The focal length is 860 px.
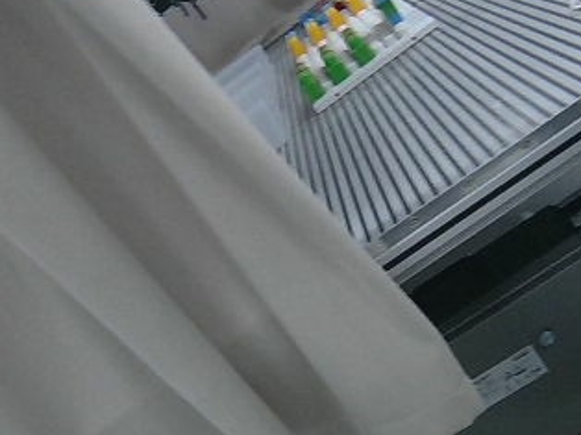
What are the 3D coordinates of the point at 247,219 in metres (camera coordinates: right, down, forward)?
(-0.049, 0.003, 0.994)

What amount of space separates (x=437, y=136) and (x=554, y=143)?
0.843 feet

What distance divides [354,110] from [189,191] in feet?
2.262

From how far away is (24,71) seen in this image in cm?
97.5

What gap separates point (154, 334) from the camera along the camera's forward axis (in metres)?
0.985

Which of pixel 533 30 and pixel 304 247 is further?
pixel 533 30

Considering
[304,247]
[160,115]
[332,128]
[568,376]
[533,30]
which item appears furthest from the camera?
[332,128]

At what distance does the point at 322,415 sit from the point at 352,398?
97mm

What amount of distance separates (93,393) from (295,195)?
40.1 cm

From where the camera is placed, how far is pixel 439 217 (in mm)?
1019

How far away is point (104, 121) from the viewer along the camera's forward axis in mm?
1016

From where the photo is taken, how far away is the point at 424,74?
1.507 meters

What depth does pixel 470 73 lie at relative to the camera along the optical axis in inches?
52.96

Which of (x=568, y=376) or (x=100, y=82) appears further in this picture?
(x=568, y=376)

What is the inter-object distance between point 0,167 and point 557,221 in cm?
88.9

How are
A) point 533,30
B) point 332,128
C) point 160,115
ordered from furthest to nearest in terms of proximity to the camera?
1. point 332,128
2. point 533,30
3. point 160,115

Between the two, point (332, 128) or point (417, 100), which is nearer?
point (417, 100)

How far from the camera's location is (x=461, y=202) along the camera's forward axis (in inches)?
39.82

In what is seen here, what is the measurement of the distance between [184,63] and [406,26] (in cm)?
96.8

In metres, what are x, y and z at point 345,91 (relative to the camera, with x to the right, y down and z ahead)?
(0.109, -0.248, 1.732)

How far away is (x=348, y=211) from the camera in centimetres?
119.9

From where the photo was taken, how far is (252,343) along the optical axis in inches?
43.67

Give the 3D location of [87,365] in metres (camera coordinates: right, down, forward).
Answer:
(-0.261, 0.191, 1.110)
